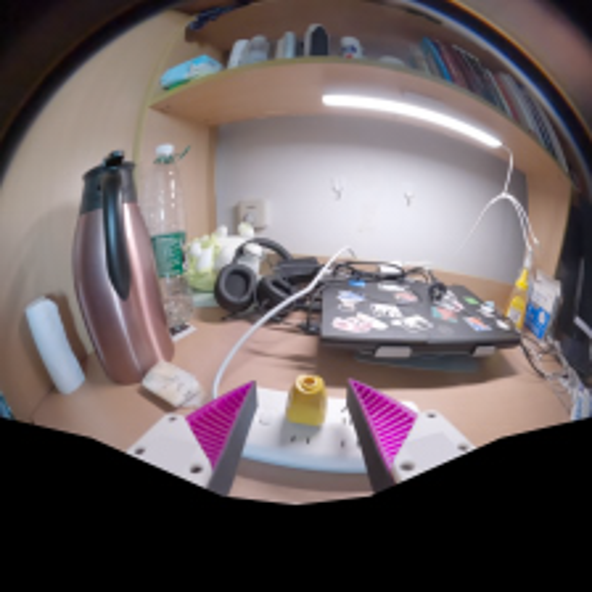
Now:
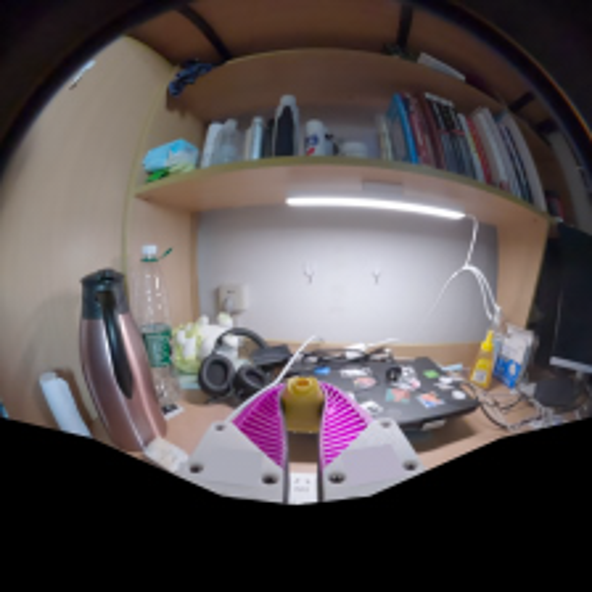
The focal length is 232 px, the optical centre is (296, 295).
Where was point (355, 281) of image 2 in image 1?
[387, 200]
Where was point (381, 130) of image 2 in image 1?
[417, 54]
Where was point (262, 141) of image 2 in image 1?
[295, 48]
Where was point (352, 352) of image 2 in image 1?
[388, 267]
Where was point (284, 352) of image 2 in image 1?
[313, 263]
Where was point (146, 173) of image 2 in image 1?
[163, 89]
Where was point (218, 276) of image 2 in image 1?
[237, 192]
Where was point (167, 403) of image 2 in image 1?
[177, 323]
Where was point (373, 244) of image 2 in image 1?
[406, 165]
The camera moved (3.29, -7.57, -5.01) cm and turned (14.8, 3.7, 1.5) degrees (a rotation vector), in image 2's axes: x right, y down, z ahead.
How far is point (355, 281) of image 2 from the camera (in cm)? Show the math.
In image 1: (387, 200)
Lens distortion: too large to triangulate
Depth by eye ≈ 73.4 cm
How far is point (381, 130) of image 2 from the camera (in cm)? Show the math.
In image 1: (417, 54)
Lens distortion: too large to triangulate
Depth by eye ≈ 32.2 cm
